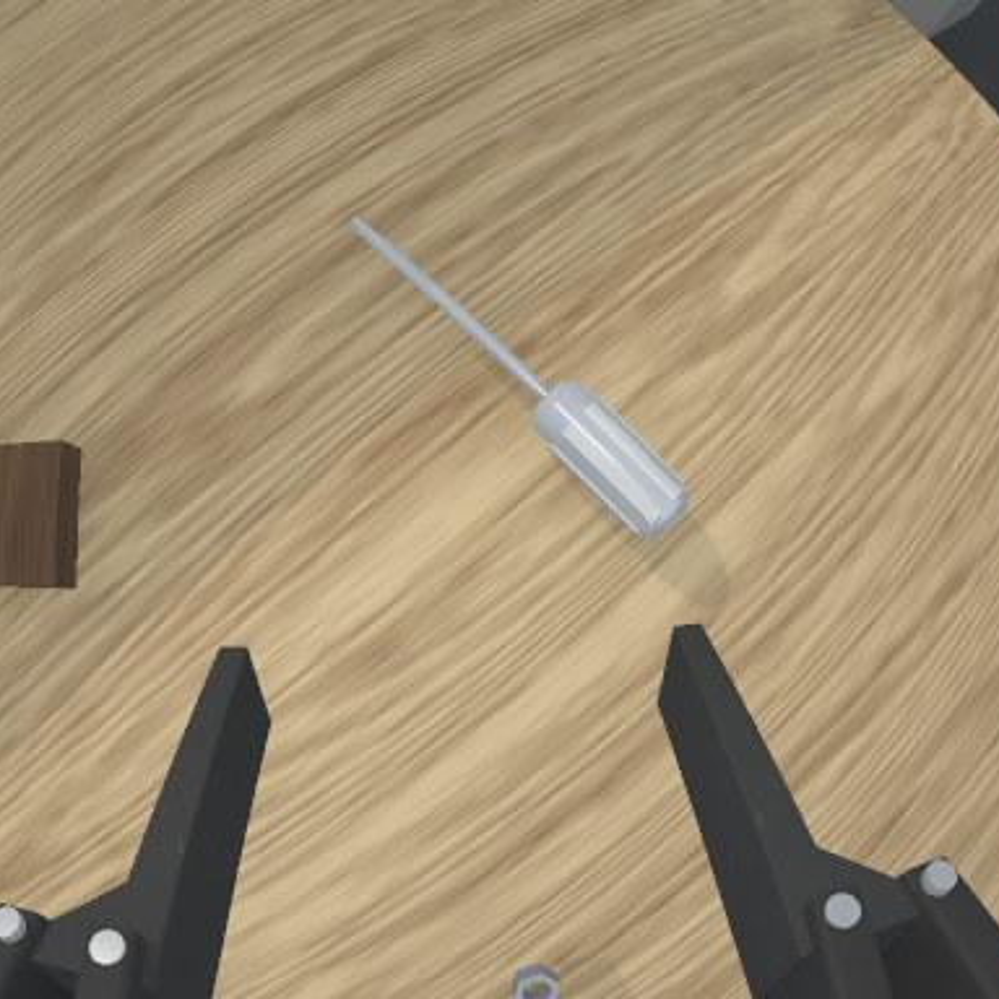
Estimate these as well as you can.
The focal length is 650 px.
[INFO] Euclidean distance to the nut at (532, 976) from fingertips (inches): 4.9
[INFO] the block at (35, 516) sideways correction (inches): left 4.8
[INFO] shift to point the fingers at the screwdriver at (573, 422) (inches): right 1.3 and up 0.6
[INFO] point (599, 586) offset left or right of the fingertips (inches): right 1.6
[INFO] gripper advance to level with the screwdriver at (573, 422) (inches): 3.0
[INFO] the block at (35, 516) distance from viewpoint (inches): 6.5
